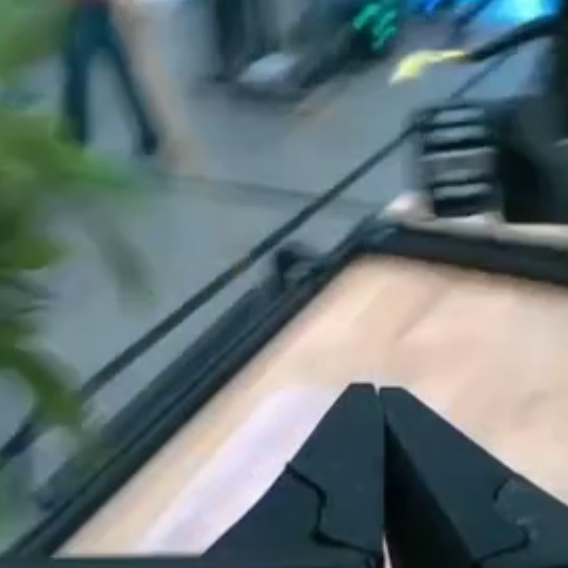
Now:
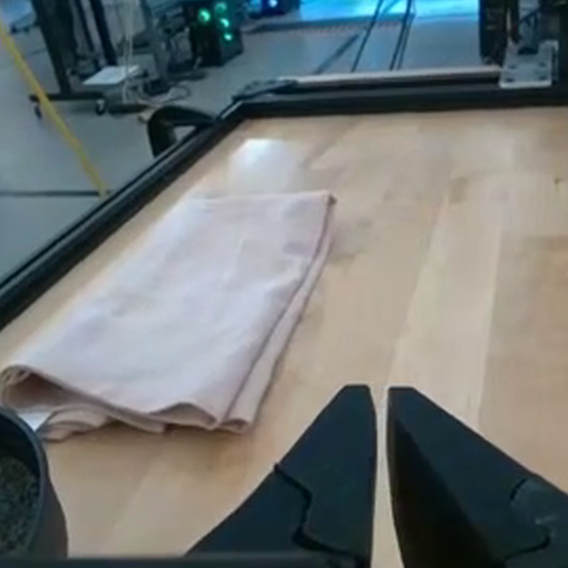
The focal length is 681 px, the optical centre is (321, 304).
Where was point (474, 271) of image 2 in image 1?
hidden
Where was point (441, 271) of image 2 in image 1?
hidden
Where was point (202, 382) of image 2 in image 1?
out of view
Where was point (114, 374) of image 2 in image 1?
out of view
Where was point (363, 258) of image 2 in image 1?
hidden
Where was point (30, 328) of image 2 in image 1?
[140, 492]
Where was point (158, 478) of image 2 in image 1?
out of view
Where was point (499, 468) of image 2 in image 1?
on the gripper
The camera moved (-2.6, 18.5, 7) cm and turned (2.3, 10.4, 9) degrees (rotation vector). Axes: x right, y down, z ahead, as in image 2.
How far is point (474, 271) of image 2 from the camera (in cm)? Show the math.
Match in image 1: hidden, so can't triangulate
Depth by eye ≈ 42.2 cm
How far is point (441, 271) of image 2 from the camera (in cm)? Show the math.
Match in image 1: hidden, so can't triangulate
Depth by eye ≈ 42.7 cm
